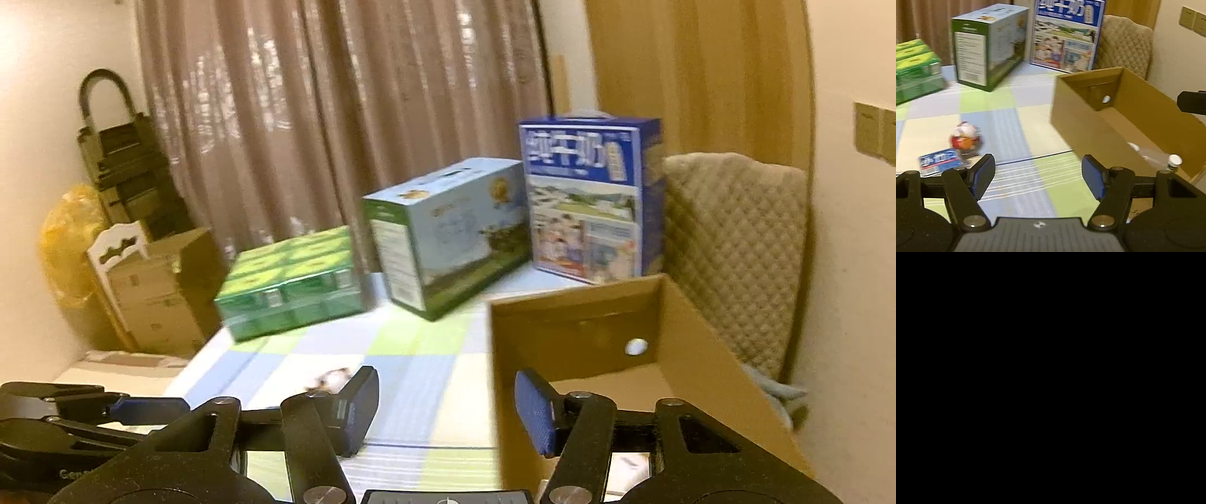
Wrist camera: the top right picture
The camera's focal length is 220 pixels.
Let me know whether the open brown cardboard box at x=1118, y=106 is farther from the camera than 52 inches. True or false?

False.

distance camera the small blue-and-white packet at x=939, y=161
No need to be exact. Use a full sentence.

Measured from the camera, the small blue-and-white packet at x=939, y=161 is 14 inches away.

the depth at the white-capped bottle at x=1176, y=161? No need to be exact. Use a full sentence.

Relative to the camera, the white-capped bottle at x=1176, y=161 sits at a depth of 17 inches.

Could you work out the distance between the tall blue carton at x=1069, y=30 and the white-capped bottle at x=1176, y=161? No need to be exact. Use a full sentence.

Measured in 3D, the distance from the tall blue carton at x=1069, y=30 to the white-capped bottle at x=1176, y=161 is 20 inches.

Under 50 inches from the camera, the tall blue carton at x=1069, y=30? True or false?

True.

